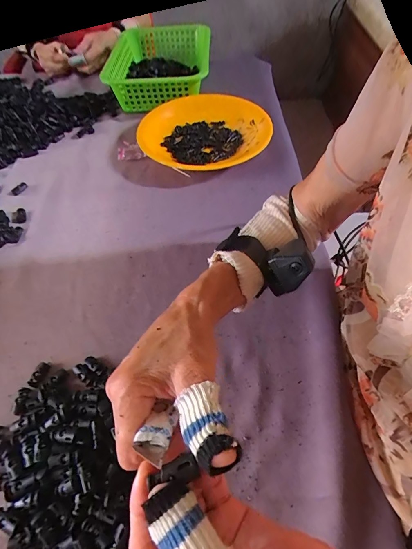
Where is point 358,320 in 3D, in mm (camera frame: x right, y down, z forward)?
(155, 47, 314)

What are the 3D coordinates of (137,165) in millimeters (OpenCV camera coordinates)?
(-127, -202, 573)

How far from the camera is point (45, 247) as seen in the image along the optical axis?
0.461 meters

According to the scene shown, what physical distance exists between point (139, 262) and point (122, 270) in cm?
2.5

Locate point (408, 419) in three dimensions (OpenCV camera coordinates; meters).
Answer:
(0.169, 0.121, 0.257)

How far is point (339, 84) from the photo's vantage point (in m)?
1.526

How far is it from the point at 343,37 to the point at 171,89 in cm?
112.0

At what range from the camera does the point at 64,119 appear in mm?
654

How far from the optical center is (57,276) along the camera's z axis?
1.416 feet

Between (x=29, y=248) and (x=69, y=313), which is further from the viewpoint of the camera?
(x=29, y=248)

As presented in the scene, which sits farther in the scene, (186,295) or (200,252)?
(200,252)

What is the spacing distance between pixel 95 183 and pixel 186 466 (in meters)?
0.498

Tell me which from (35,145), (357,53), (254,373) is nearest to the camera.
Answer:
(254,373)

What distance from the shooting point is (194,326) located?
8.18 inches

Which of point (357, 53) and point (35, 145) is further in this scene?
point (357, 53)

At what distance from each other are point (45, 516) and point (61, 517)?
0.044 feet

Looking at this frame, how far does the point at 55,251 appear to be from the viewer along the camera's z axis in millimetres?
462

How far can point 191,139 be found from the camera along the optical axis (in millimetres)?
608

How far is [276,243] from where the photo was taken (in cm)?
31.7

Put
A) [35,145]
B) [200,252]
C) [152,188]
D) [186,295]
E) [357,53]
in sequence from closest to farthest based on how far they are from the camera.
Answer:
[186,295] < [200,252] < [152,188] < [35,145] < [357,53]

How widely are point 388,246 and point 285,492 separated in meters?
0.238

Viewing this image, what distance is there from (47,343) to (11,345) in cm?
4.4

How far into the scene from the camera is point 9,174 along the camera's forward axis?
22.50 inches
